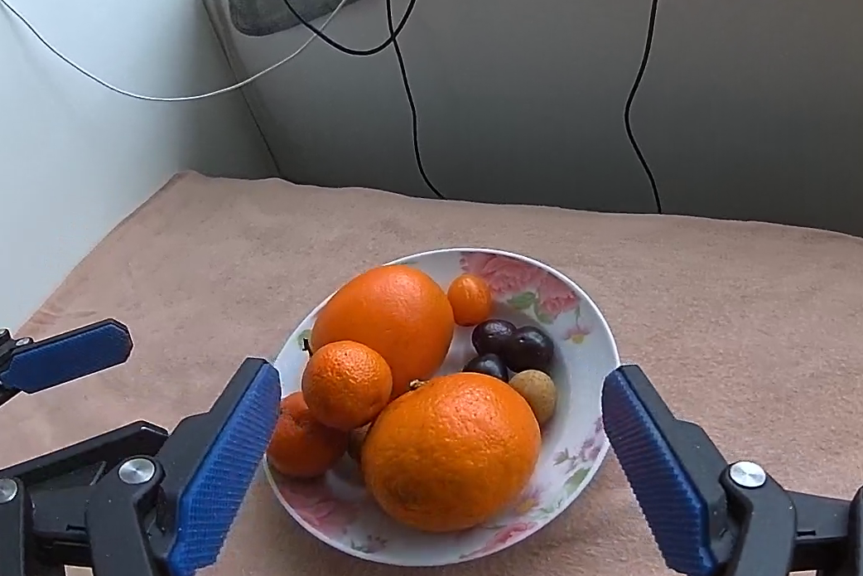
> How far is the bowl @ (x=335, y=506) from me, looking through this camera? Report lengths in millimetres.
Looks like 201mm.
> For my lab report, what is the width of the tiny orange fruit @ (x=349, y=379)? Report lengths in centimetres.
Around 3.4cm, I'd say.
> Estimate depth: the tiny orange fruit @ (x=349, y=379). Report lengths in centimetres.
About 18.9cm from the camera.
